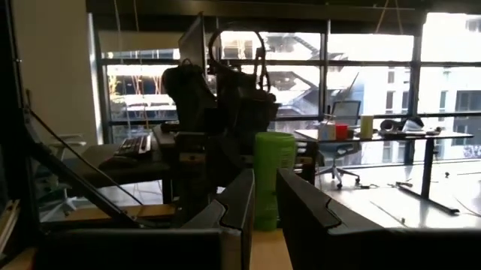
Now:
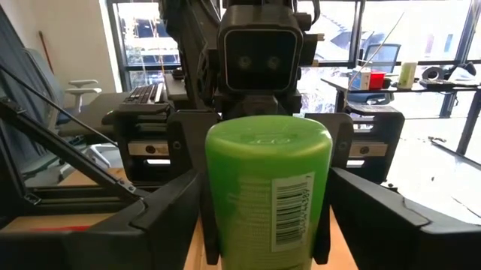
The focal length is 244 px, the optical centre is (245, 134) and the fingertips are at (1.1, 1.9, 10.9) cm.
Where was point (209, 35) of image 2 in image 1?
[206, 99]
